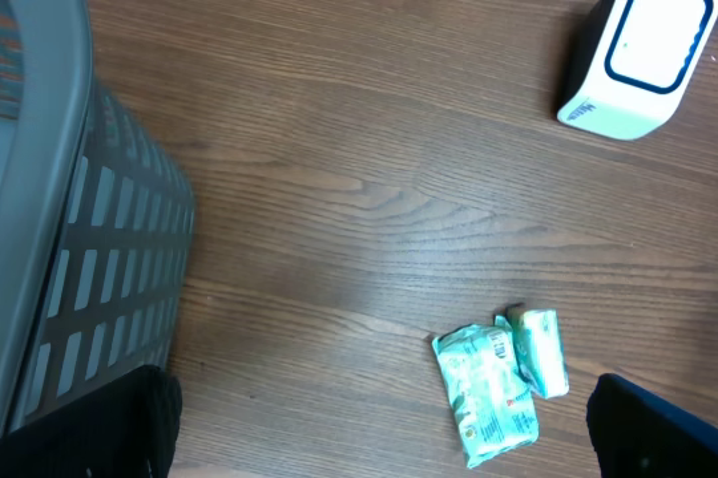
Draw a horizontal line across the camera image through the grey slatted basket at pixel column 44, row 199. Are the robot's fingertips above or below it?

below

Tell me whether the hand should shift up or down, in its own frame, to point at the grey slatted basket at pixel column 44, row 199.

up

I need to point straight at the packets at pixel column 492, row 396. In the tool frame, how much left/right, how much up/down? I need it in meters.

0.101 meters right, then 0.223 meters down

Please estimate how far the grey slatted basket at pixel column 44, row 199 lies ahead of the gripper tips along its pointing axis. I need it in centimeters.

5.5 centimeters

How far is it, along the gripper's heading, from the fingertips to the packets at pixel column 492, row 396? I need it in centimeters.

21.4 centimeters

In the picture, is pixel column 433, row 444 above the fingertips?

no

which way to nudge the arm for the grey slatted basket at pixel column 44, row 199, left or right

left

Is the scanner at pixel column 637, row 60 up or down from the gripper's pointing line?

up

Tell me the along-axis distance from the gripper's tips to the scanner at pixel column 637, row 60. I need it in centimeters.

32.6 centimeters

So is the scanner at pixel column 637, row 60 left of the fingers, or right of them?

right

